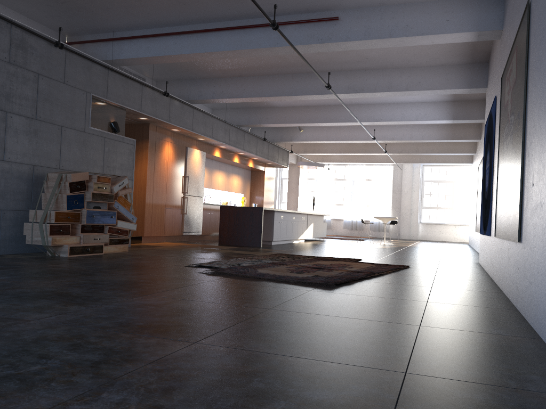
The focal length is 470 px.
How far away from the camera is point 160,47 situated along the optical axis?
27.3 ft

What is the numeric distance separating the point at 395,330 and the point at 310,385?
1.23 meters

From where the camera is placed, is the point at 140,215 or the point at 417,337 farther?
the point at 140,215

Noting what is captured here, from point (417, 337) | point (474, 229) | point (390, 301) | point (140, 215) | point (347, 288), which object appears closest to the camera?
point (417, 337)

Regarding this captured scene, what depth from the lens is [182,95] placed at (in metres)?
11.5

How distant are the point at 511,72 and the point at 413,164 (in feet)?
53.9

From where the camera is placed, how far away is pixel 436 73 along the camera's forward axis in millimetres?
9607

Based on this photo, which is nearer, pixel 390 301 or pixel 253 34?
pixel 390 301

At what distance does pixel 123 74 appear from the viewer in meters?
8.84

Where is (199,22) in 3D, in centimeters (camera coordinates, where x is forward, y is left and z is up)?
(800, 159, 327)

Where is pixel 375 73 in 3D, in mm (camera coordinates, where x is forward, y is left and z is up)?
(10009, -1736, 3005)

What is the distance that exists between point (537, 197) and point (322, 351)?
2.01 metres

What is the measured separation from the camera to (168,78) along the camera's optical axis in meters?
11.4

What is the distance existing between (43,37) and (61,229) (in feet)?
9.63

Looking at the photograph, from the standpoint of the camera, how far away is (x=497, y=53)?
7243 mm

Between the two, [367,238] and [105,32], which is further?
[367,238]

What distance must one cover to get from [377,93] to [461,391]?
29.0 ft

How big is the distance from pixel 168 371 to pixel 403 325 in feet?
5.74

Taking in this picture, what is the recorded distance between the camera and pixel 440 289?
5.12m

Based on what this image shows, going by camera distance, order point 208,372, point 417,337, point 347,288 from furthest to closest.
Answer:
point 347,288
point 417,337
point 208,372

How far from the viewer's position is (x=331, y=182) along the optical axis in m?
24.9

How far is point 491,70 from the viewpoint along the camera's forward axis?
27.2 feet

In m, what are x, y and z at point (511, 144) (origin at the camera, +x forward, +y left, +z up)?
(4.95, -2.28, 0.74)
